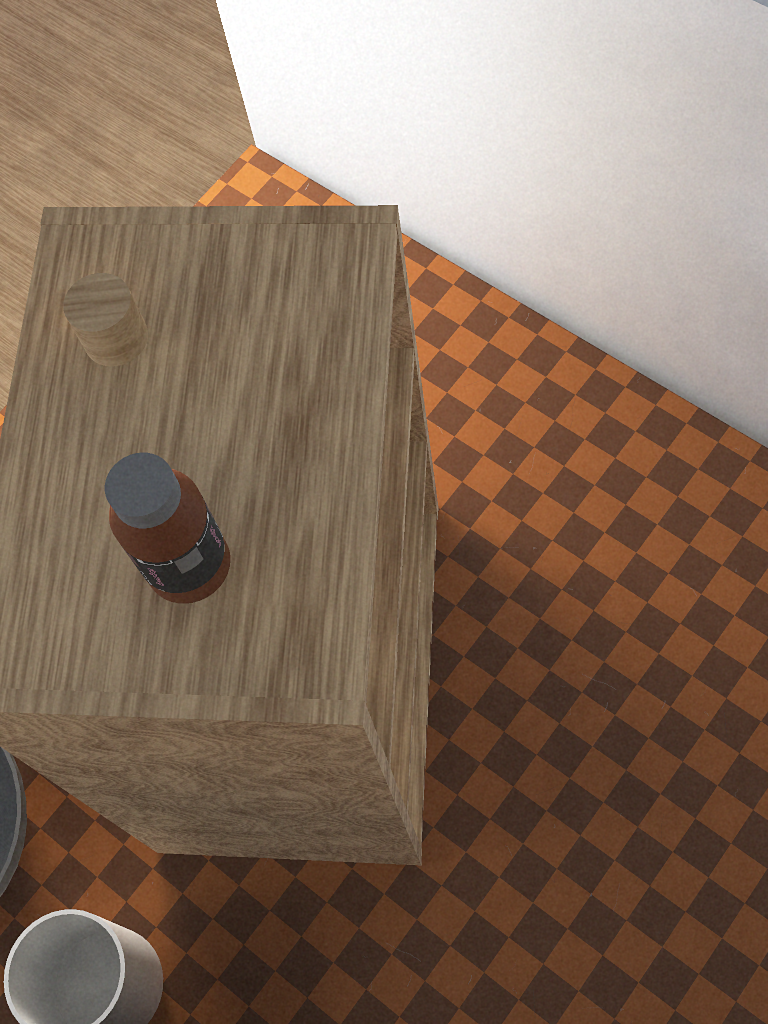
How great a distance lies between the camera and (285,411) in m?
0.683

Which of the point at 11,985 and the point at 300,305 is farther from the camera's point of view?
the point at 11,985

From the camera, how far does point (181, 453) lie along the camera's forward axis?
67.9 centimetres

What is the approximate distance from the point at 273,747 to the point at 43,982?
1.305 feet

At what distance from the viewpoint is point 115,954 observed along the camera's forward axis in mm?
976

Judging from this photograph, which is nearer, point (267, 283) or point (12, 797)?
point (267, 283)

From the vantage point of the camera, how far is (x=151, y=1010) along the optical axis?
37.41 inches

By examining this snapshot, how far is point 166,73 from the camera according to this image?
2.200 m

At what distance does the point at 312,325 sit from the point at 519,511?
0.427m

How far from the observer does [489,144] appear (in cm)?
102.8

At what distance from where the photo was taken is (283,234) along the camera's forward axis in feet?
2.383

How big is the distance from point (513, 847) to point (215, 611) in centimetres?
43.2

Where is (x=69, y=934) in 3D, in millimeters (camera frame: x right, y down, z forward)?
(-223, 300, 951)

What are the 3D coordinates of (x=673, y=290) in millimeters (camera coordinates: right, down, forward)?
(221, -169, 1024)

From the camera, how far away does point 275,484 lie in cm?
66.7

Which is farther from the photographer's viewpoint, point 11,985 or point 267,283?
point 11,985

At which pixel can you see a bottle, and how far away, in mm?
[166, 528], 580 mm

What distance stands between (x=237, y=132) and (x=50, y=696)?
1658 mm
